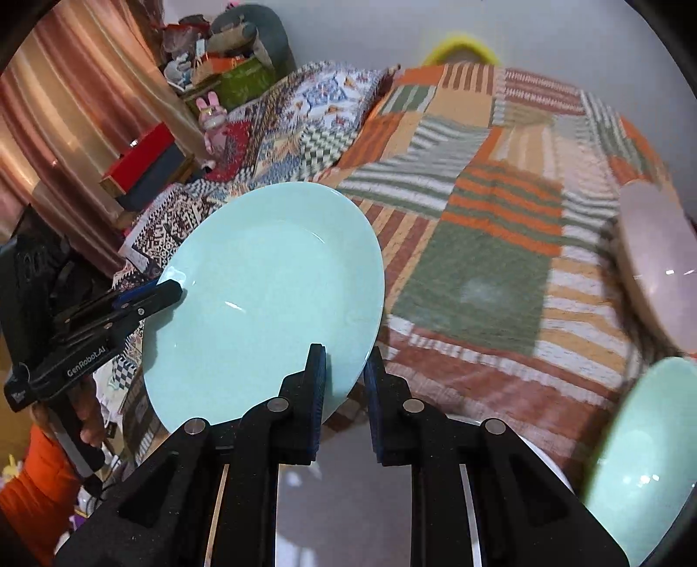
shallower of the spot at pixel (544, 158) and the spot at pixel (446, 344)	spot at pixel (446, 344)
lens-to-spot at pixel (382, 434) distance (metres)	0.068
camera range to the spot at pixel (369, 77) (metres)	0.478
the spot at pixel (549, 428) distance from lens (metres)	0.110
farther target (the spot at pixel (288, 162), the spot at pixel (307, 390))	spot at pixel (288, 162)
